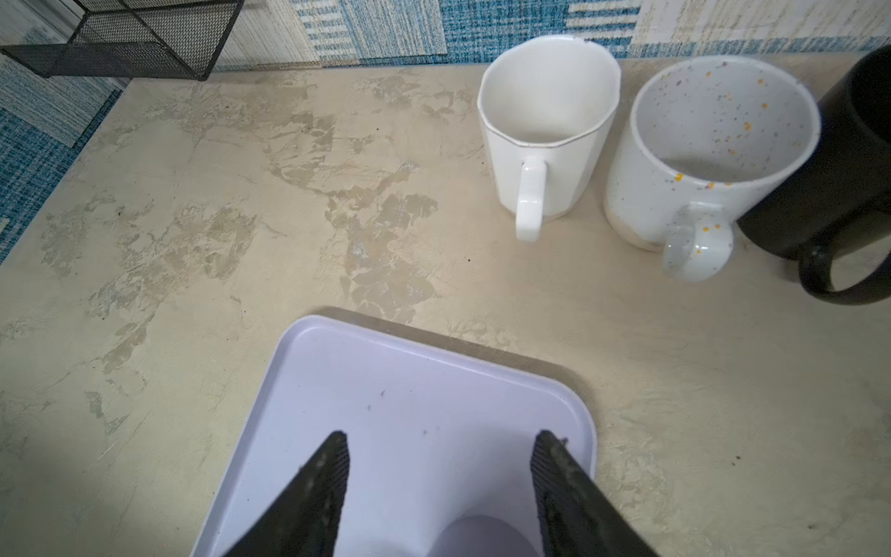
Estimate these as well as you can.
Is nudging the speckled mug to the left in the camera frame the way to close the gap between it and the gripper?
Yes

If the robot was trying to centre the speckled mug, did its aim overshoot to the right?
No

